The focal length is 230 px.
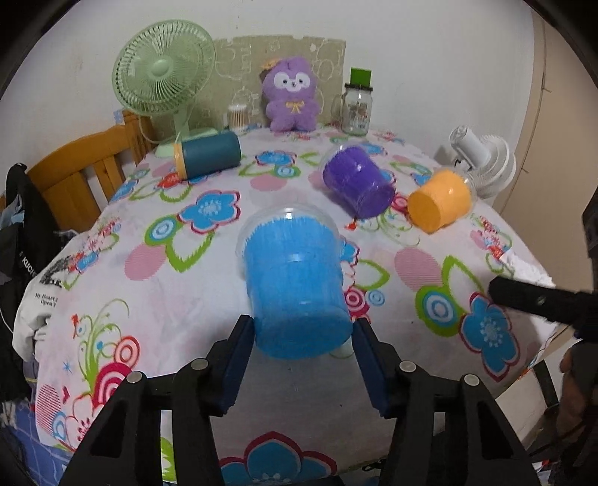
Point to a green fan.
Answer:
(165,74)

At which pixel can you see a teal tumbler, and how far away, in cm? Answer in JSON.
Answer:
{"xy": [207, 153], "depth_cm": 31.6}

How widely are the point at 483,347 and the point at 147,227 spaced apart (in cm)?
39.8

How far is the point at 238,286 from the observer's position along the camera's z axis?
0.194 meters

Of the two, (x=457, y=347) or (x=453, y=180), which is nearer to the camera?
(x=457, y=347)

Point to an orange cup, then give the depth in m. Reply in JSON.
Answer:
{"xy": [439, 203], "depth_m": 0.219}

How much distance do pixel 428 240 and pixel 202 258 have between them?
0.837 feet

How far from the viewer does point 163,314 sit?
17.0 cm

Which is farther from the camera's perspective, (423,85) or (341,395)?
(423,85)

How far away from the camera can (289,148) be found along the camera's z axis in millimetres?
428

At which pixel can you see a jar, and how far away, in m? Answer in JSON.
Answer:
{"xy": [357, 108], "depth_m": 0.470}

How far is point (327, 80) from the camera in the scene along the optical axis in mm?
515

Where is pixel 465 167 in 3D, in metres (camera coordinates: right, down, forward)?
(0.601, -0.339, 0.631)

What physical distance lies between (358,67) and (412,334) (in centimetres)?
72.1

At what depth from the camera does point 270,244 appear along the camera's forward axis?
0.435 ft

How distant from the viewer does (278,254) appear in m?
0.126

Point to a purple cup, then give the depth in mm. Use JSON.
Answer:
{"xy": [357, 183], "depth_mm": 238}

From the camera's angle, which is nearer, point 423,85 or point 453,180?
point 453,180

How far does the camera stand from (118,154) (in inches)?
19.02

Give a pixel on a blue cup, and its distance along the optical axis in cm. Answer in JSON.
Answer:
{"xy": [295, 284], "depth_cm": 11.4}

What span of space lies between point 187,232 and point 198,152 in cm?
15.6

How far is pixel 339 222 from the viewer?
0.852 feet

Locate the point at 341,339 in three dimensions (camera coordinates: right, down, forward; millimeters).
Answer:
(22, 43, 119)
